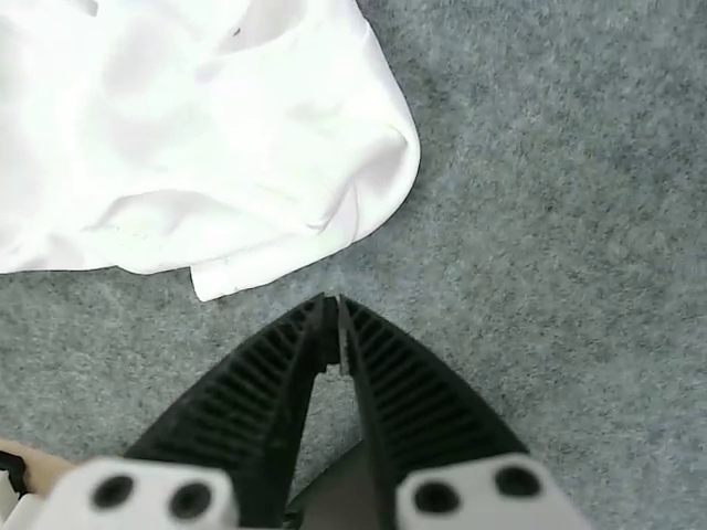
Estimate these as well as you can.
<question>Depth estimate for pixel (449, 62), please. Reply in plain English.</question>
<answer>Close to 19.6 centimetres.</answer>
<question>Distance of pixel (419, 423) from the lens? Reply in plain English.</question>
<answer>I'd say 8.9 centimetres.</answer>
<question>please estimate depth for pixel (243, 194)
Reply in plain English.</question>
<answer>Depth: 19.8 centimetres.</answer>
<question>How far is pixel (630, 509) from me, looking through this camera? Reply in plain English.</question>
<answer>Maybe 29.3 centimetres.</answer>
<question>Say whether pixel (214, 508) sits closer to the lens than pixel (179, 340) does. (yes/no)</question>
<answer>Yes</answer>
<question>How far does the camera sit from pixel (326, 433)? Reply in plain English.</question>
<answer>About 25.9 centimetres from the camera.</answer>
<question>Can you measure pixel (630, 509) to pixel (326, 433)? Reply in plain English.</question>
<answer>About 18.8 centimetres.</answer>
